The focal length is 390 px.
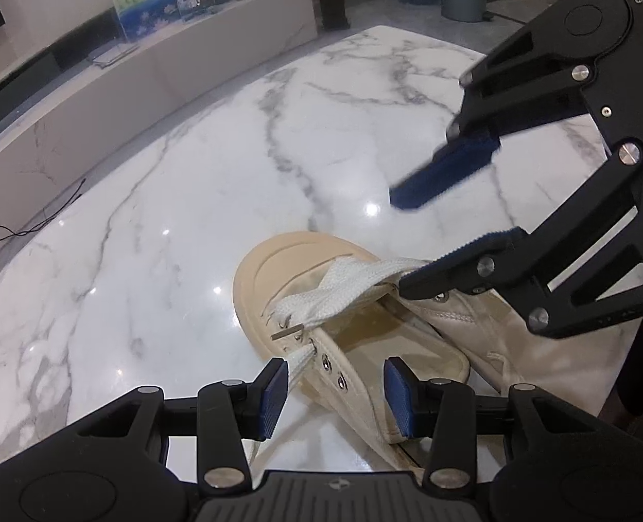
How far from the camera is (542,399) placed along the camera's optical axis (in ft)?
0.283

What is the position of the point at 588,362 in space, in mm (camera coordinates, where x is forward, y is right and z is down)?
(227, 198, 74)

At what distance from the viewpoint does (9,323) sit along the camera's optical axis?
336 mm

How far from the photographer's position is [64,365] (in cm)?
29.3

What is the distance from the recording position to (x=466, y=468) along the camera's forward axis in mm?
60

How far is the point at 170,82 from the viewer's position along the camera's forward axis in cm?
127.8

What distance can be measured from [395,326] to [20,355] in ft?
1.249

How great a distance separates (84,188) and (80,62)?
630mm

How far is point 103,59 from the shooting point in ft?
3.765

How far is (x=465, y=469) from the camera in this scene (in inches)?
2.36

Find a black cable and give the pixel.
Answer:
[15,233]

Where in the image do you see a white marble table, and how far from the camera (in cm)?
(175,240), 36.1 cm

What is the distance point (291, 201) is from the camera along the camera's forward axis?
1.203 feet

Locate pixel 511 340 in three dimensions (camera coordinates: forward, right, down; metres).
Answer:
(0.250, 0.137, 0.057)

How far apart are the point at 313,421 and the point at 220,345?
9.5cm

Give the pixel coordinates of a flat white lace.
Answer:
[330,298]

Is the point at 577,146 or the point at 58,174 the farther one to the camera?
the point at 58,174

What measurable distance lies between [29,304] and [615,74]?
521 mm

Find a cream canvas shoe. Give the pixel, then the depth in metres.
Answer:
(371, 344), 0.211 metres

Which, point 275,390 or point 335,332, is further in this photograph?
point 335,332

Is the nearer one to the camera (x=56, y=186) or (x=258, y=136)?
(x=258, y=136)
